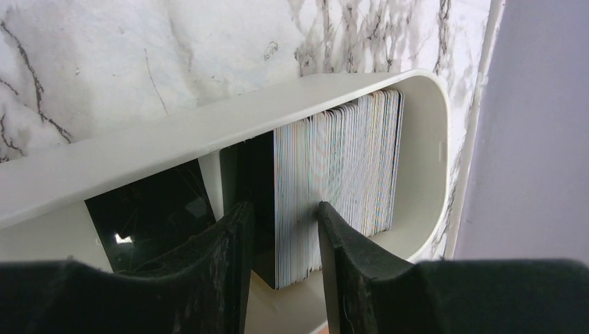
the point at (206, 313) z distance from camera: 2.8 inches
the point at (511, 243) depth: 13.3 inches
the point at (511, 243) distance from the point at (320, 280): 11.5 inches
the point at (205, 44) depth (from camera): 6.1 inches
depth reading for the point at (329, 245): 3.7 inches
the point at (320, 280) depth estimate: 6.3 inches
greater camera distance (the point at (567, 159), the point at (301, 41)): the point at (567, 159)
